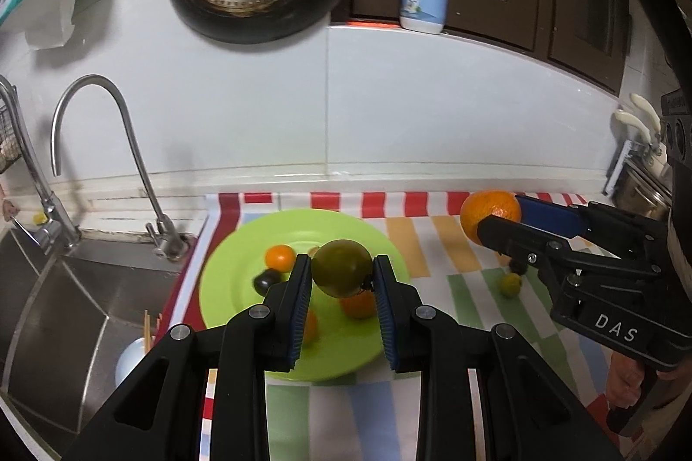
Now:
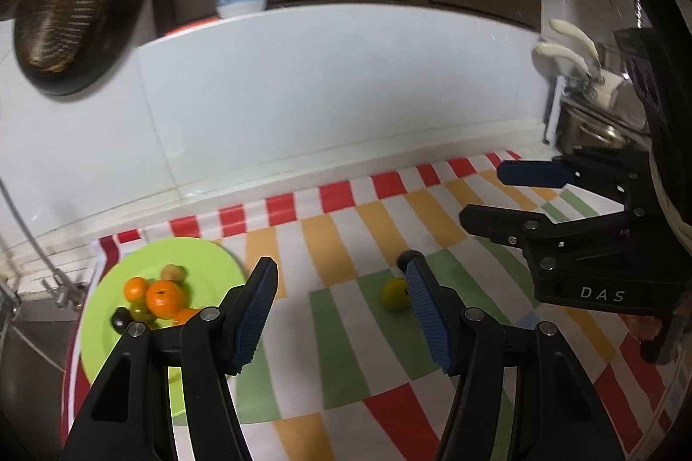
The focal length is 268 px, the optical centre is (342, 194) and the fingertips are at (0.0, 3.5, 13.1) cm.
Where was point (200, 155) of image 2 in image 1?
[360, 141]
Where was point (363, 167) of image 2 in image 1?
[480, 183]
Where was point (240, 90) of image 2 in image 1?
[411, 97]
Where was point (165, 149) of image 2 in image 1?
[329, 126]
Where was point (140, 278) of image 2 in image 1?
[287, 246]
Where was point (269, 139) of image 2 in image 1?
[422, 143]
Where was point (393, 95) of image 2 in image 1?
[513, 132]
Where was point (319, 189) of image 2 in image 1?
[447, 193]
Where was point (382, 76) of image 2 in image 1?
[511, 115]
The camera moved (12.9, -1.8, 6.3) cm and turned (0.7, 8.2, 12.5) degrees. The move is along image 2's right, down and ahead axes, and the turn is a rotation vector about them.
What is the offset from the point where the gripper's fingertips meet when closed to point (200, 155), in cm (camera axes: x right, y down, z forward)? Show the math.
Match in image 1: (360, 141)
Lens distortion: too large to triangulate
Depth ≈ 28.7 cm
Right of the camera ≈ -17.0 cm
Down from the camera ≈ -4.7 cm
From the fingertips = (right, down, depth) − fingertips = (-17.0, -4.7, 28.7) − (0.0, 3.5, 13.1) = (-17.0, -8.2, 15.6) cm
Between the fingers? no
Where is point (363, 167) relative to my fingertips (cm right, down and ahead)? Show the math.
Match in image 1: (480, 183)
Lens distortion: too large to triangulate
Depth ≈ 35.5 cm
Right of the camera = (x − centre x) × depth ÷ focal length = (363 − 342) × 35.5 ÷ 268 = 2.8 cm
Down from the camera = (y − centre y) × depth ÷ focal length = (167 − 194) × 35.5 ÷ 268 = -3.6 cm
From the fingertips = (right, down, depth) − fingertips = (2.8, -3.6, 35.5) − (0.0, 3.5, 13.1) = (2.8, -7.1, 22.4) cm
Between the fingers? no
